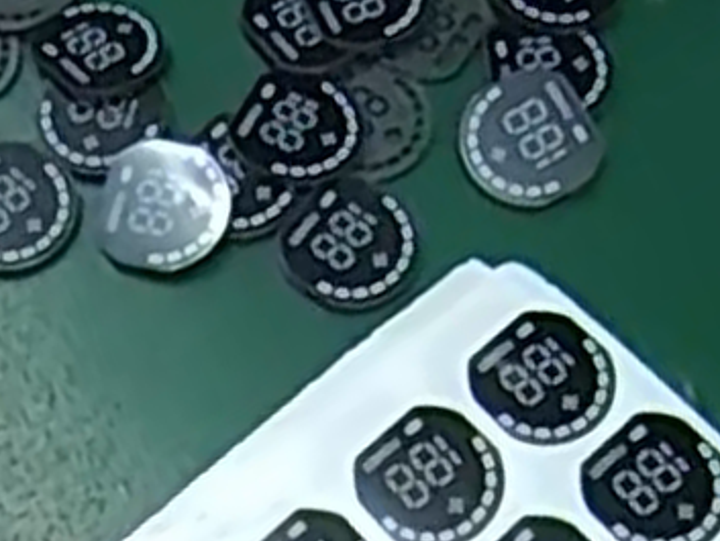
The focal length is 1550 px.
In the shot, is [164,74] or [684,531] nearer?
[684,531]

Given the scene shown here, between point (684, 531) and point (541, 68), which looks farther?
point (541, 68)

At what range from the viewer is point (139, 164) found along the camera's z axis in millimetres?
359

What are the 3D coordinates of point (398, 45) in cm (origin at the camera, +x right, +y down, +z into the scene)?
(0.9, -5.4, 37.8)

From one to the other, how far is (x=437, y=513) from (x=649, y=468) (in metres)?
0.05

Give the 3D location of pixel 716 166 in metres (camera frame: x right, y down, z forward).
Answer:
(0.082, -0.024, 0.371)

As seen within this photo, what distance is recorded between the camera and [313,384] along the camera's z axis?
340 mm

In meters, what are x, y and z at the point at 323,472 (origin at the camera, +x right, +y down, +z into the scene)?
(-0.008, 0.043, 0.329)

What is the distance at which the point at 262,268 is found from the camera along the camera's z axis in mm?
355

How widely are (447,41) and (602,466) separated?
114mm

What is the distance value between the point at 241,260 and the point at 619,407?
0.09 meters

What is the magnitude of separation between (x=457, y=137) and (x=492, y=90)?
0.01 m

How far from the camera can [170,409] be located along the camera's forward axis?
1.111ft

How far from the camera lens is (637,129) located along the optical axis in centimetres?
37.4

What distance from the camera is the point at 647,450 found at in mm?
334

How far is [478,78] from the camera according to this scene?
1.235 feet

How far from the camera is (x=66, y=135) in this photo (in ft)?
1.19

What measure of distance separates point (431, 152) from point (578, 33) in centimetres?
4.8

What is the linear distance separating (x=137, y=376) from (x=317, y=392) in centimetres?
4.0

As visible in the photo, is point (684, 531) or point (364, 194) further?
point (364, 194)

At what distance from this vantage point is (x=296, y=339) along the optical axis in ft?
1.14
